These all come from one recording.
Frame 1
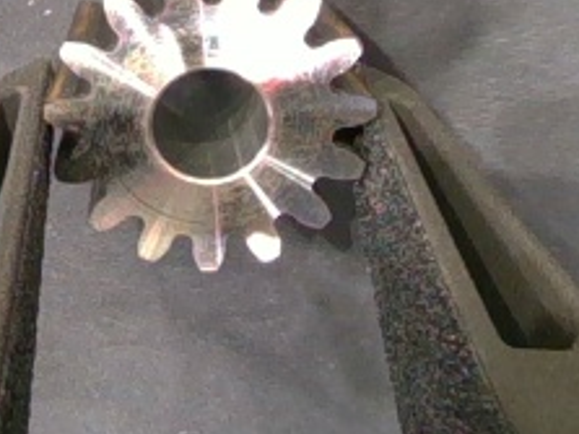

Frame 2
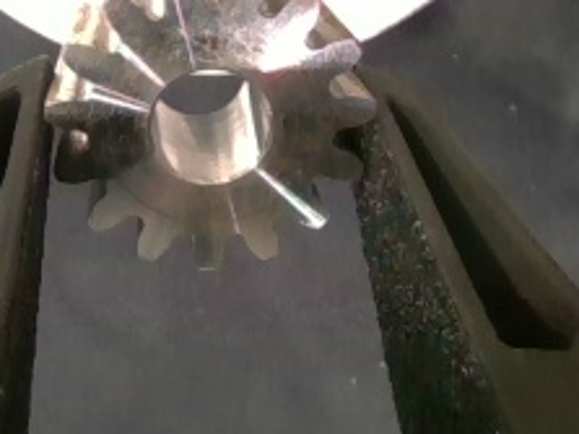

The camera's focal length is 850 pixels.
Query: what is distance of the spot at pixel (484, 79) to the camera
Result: 18.5 cm
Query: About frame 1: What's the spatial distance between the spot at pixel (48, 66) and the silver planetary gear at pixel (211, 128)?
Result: 2.6 cm
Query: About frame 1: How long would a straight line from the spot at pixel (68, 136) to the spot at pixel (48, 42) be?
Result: 3.5 cm
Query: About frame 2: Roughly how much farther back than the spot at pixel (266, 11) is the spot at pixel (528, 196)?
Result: 9.4 cm
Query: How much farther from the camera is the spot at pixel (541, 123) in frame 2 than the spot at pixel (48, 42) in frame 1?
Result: 5.1 cm
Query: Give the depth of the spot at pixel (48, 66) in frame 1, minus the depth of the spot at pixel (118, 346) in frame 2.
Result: -9.1 cm
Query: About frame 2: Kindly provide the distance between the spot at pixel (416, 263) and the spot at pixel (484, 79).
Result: 9.7 cm
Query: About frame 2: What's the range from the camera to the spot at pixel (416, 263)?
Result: 9.7 cm
